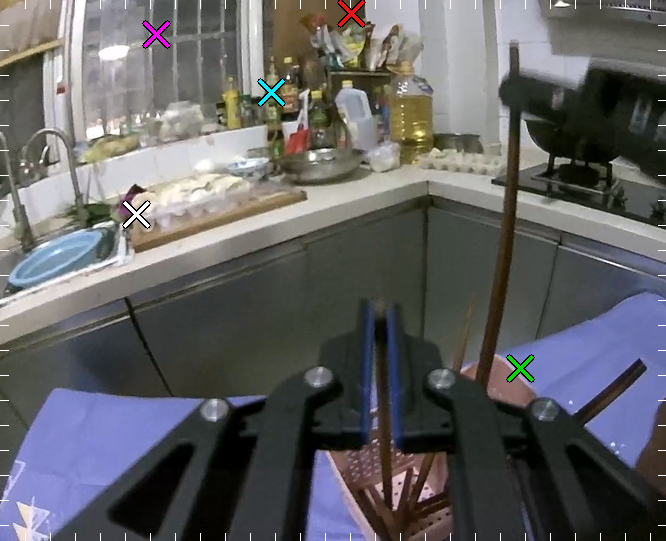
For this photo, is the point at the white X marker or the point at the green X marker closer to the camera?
The point at the green X marker
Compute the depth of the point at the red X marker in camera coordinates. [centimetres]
112.6 cm
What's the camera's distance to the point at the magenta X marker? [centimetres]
88.8 cm
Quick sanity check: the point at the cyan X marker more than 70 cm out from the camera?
Yes
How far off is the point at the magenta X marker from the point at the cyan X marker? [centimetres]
54.2 cm
